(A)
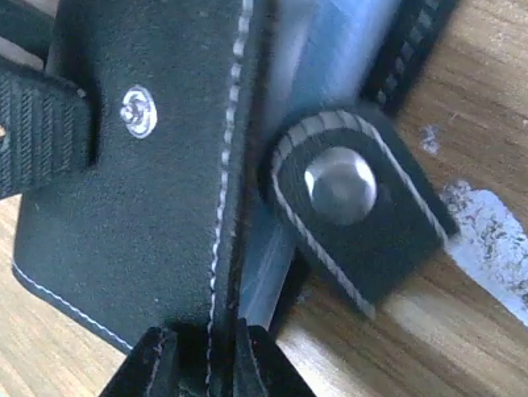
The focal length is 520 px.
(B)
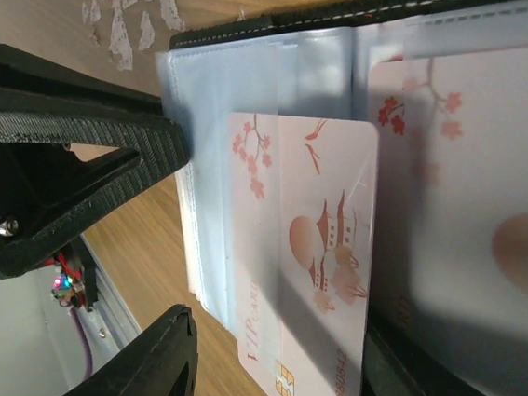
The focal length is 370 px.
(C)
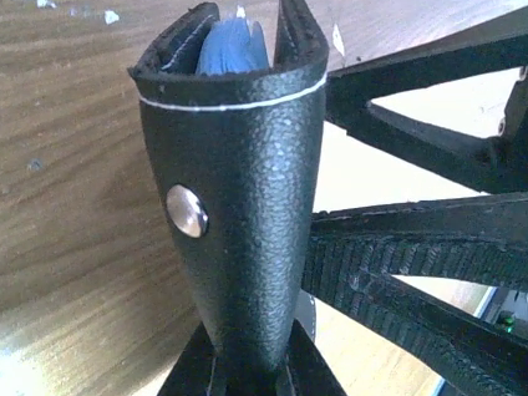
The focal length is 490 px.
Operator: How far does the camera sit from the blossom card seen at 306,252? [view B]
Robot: Approx. 9 cm.
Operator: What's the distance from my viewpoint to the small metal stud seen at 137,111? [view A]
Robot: Approx. 9 cm.
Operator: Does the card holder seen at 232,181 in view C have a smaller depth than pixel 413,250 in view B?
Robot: Yes.
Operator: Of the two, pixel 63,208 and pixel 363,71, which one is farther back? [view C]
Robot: Pixel 363,71.
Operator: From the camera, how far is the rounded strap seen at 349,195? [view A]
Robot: Approx. 9 cm.
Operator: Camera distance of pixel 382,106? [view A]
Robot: Approx. 10 cm.
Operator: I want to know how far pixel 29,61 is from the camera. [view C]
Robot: Approx. 11 cm.
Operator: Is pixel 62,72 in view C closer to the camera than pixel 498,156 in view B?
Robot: No.
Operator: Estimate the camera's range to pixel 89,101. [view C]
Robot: Approx. 12 cm.
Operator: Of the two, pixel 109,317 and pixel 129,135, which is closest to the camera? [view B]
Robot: Pixel 129,135.
